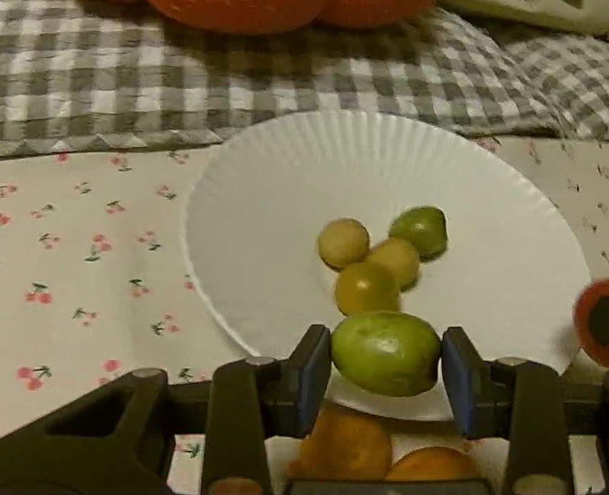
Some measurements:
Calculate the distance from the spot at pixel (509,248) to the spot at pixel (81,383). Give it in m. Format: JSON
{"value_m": 0.239}
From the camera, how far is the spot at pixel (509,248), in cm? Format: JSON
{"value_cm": 28.5}
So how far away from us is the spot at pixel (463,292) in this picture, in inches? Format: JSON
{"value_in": 10.9}
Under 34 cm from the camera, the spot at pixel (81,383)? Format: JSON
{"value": true}
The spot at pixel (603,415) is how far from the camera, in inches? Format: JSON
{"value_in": 3.3}
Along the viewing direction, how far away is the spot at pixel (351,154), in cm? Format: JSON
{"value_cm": 31.8}
